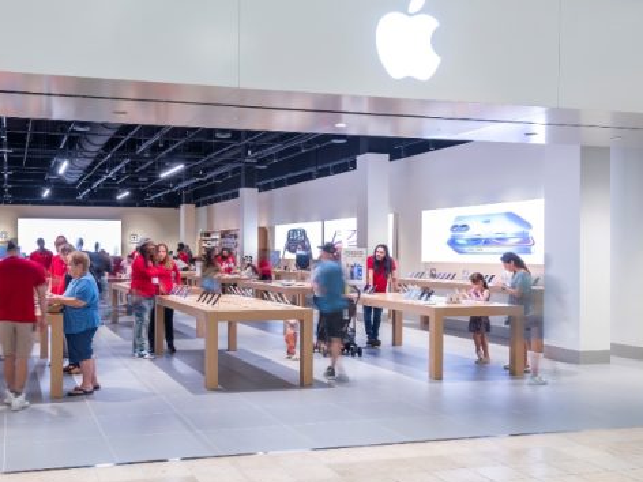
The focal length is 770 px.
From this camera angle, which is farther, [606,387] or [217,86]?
[606,387]

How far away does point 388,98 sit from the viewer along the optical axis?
523 centimetres

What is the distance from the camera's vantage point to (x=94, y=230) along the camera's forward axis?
30.4m

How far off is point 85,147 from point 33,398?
1106 cm

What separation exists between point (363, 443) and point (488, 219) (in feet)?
28.0

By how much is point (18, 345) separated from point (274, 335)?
21.1 feet

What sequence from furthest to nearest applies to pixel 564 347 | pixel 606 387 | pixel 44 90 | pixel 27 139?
pixel 27 139 > pixel 564 347 > pixel 606 387 > pixel 44 90

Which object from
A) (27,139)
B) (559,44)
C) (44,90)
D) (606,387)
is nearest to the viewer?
(44,90)

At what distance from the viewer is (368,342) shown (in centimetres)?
1093

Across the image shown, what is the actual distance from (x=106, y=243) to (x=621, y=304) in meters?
23.1

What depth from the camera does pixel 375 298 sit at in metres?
10.1

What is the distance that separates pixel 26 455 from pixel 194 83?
2673 millimetres

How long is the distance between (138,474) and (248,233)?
67.1 feet

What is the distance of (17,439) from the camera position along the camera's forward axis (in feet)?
17.6

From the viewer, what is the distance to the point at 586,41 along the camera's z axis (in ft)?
18.9

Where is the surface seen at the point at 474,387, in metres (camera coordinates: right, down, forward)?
(1.53, 1.48, 7.89)

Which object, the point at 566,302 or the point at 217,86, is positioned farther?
the point at 566,302

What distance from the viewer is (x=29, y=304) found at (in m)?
6.26

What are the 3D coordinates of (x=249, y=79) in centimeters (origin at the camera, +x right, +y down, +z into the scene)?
(-45, -100, 483)

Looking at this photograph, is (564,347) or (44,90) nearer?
(44,90)

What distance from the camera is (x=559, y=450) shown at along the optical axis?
551 centimetres

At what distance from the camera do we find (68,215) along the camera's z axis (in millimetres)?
31559

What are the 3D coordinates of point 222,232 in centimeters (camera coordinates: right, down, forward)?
(-373, -33, 2895)
